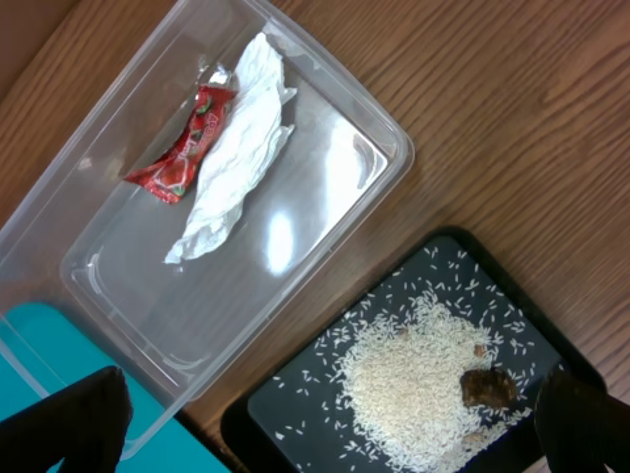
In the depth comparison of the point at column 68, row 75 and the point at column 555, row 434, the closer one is the point at column 555, row 434.
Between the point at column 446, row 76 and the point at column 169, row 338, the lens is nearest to the point at column 446, row 76.
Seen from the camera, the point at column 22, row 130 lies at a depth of 43.7 cm.
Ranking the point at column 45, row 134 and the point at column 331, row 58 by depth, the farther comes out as the point at column 45, row 134.
